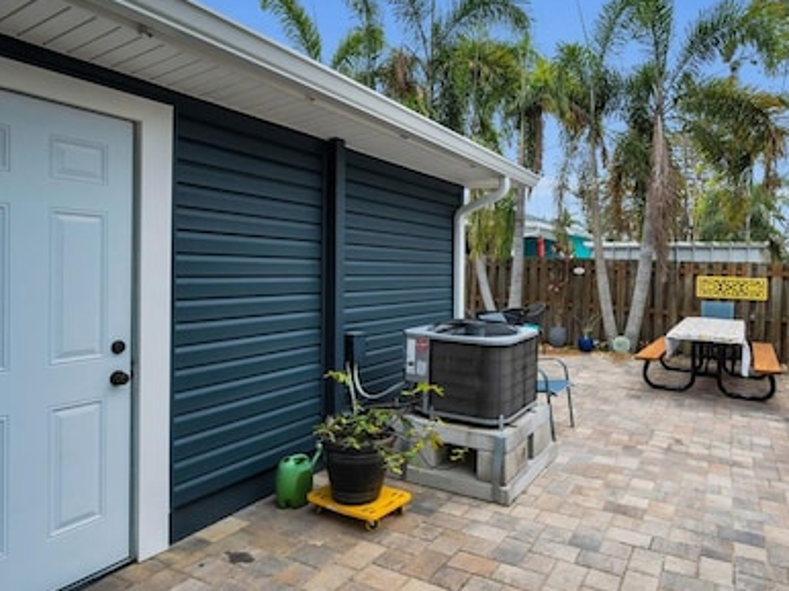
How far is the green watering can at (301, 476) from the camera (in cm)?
326.0
